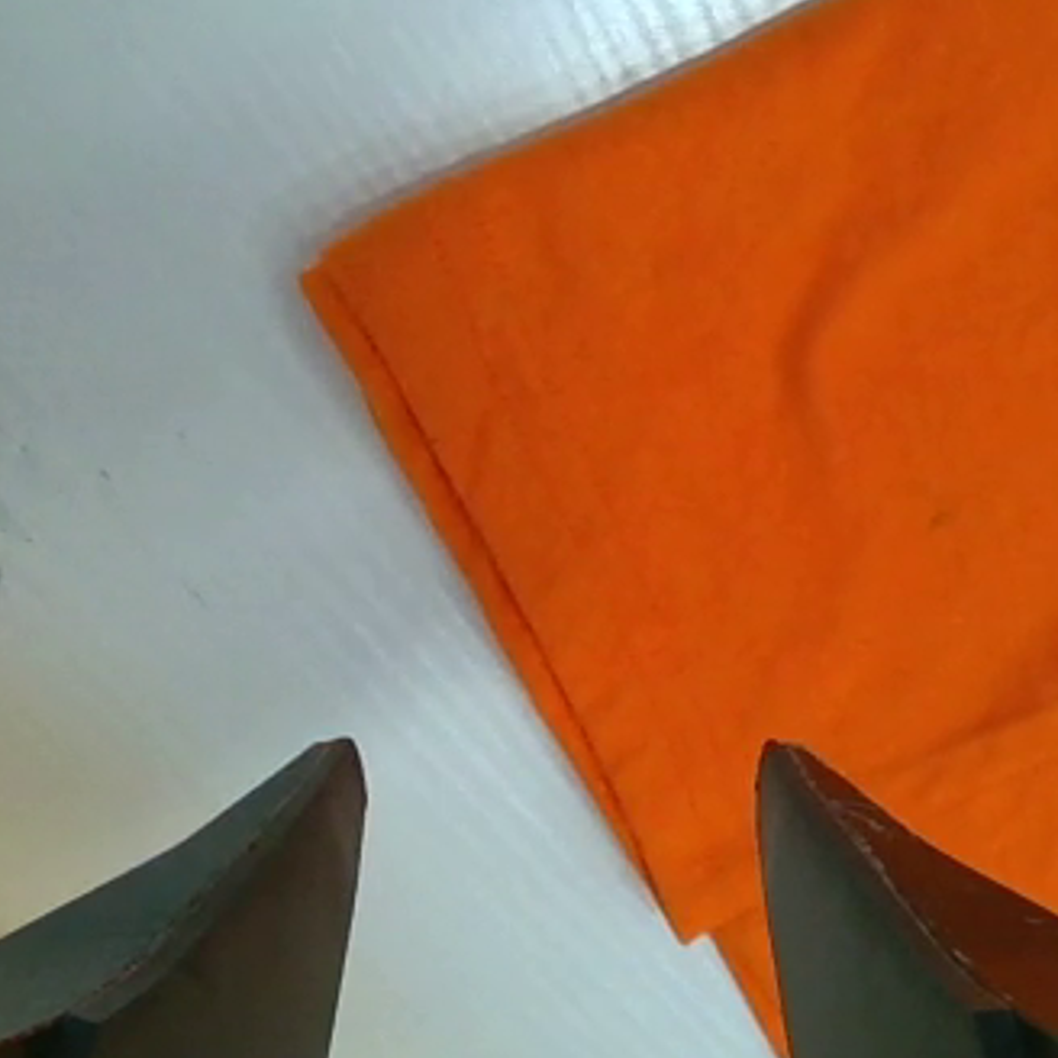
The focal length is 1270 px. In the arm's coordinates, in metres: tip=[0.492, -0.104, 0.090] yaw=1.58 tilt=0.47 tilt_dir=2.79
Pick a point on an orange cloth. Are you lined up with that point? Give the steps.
Orange cloth: at (1030, 388)
Spot straight below the gripper: (491, 547)
Gap right in the image ≈ 0.090 m
Gap up in the image ≈ 0.023 m
Image right, in the arm's axes = (cos(yaw), sin(yaw)) = (cos(1.58), sin(1.58)) = (-0.009, 1.000)
Image up, in the arm's axes = (-sin(yaw), cos(yaw)) = (-1.000, -0.009)
Move = gap right · image right + gap up · image up = 0.090 · (-0.009, 1.000) + 0.023 · (-1.000, -0.009) = (-0.024, 0.090) m
Target = tip + move = (0.492, -0.104) + (-0.024, 0.090) = (0.468, -0.014) m
Length of the move = √((-0.024)² + 0.090²) = 0.093 m
Lined up (within 0.02 m)? 0.093 ≥ 0.02, so no
